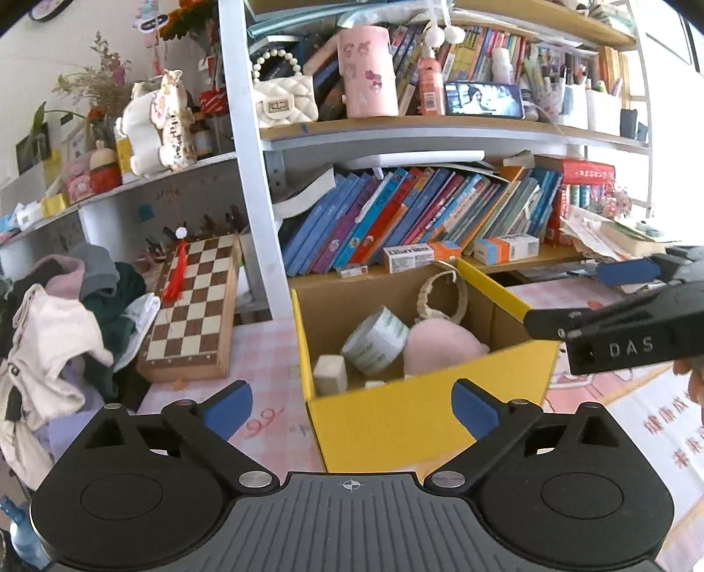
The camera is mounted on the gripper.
From where this photo was taken, how far away is the point at (x=525, y=100), in cm? Format: JSON
Answer: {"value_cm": 48.1}
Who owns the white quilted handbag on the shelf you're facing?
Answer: Can't tell from the photo.
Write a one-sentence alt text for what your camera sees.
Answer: A robot gripper faces an open yellow box on a pink checked tablecloth, with crowded bookshelves behind it and a chessboard and a pile of clothes to the left.
depth of the chessboard at pixel (x=193, y=308)
Measure in cm. Format: JSON
Answer: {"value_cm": 47.5}
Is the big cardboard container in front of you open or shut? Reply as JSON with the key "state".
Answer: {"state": "open"}
